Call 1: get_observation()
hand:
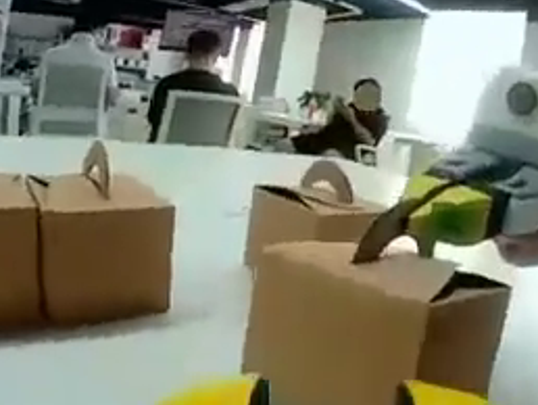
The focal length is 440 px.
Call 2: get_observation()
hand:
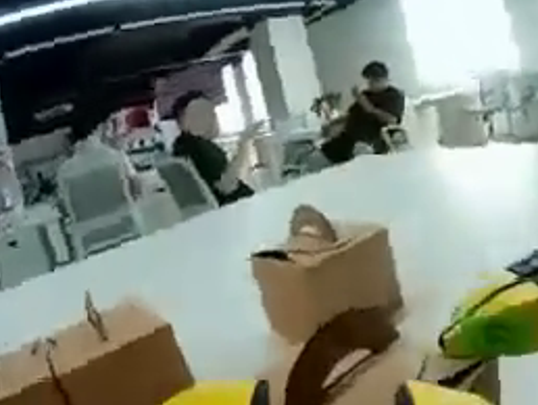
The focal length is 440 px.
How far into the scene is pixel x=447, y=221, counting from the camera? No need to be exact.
59 centimeters

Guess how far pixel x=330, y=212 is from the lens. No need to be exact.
84 centimeters

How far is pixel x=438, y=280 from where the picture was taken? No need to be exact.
43 centimeters

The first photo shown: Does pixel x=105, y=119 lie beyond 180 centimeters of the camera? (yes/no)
Yes

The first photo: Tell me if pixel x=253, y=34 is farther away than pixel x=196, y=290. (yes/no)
Yes

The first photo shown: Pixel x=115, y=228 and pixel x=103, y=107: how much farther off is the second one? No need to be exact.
235 centimeters

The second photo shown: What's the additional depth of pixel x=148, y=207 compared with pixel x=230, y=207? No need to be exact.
178 centimeters

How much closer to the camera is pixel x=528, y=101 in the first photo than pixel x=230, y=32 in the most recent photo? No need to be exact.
548 centimeters

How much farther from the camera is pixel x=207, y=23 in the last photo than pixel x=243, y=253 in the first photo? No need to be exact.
502 centimeters

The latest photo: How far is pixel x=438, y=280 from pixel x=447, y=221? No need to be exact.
19 centimeters

